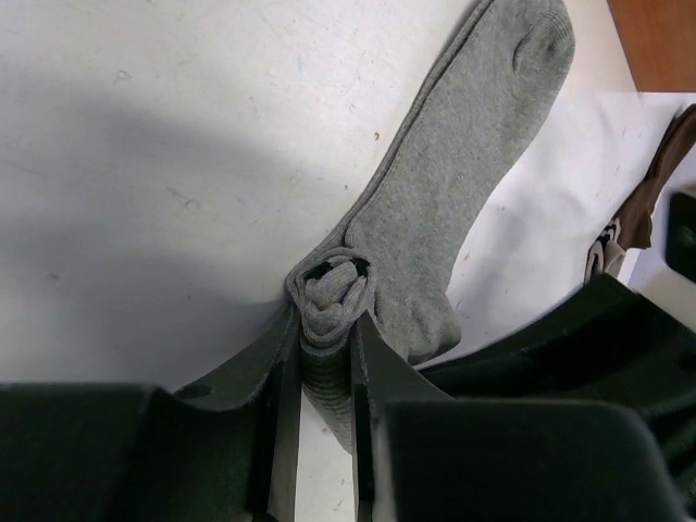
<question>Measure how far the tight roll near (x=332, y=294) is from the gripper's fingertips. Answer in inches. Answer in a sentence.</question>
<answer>Distance from the claw tips to the tight roll near (x=332, y=294) is estimated at 0.4 inches.</answer>
